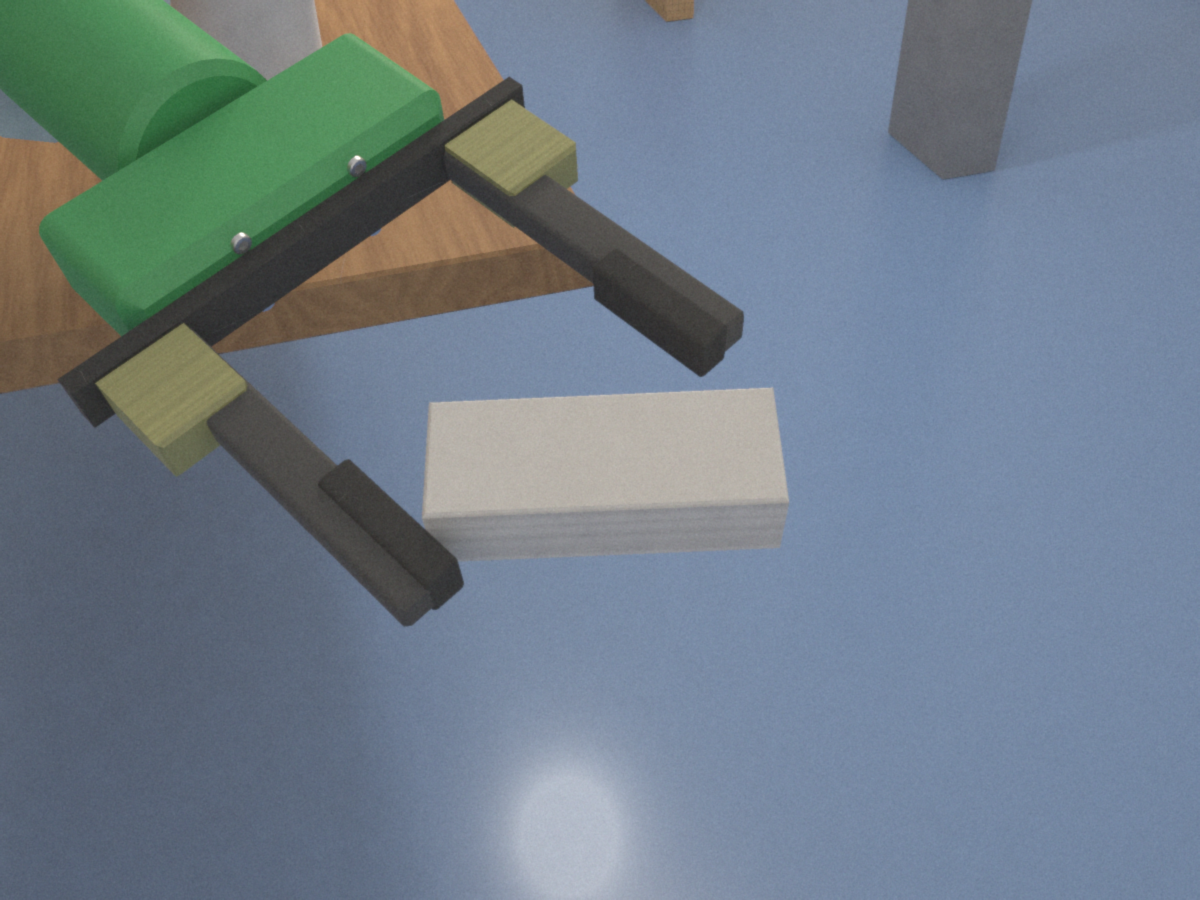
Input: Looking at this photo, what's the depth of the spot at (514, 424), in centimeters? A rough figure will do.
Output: 24
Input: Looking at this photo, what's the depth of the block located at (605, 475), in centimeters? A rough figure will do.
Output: 23
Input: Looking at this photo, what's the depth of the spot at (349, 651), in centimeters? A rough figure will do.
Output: 132
